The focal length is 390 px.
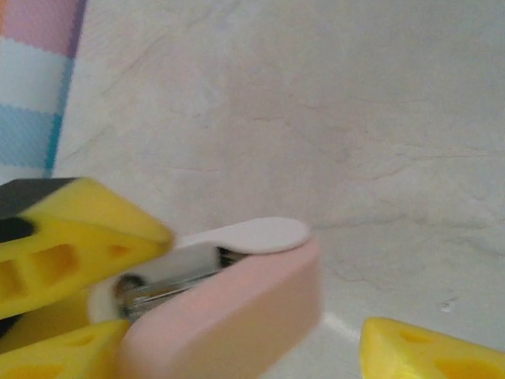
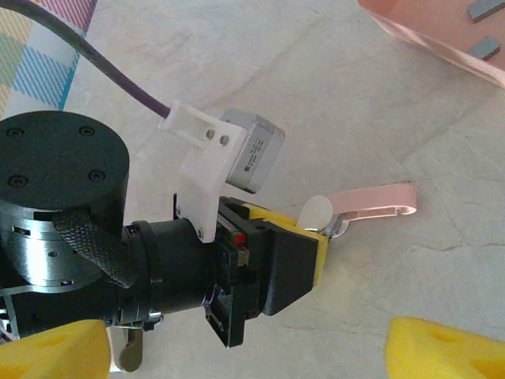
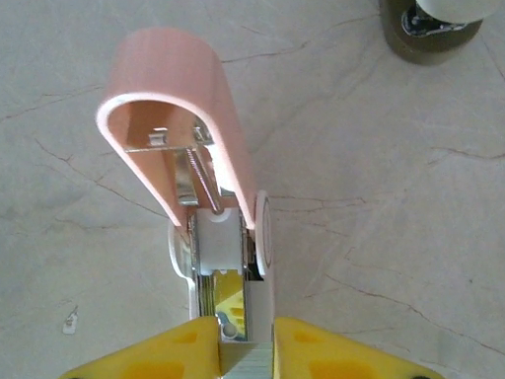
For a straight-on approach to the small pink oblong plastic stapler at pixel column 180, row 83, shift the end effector 11 mm to the left and 60 mm up.
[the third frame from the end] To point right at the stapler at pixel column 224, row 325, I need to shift 5 mm to the left and 8 mm up.
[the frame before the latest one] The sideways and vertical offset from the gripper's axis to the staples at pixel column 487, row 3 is 171 mm to the right and 73 mm up.
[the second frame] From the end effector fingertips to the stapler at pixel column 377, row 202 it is 192 mm.
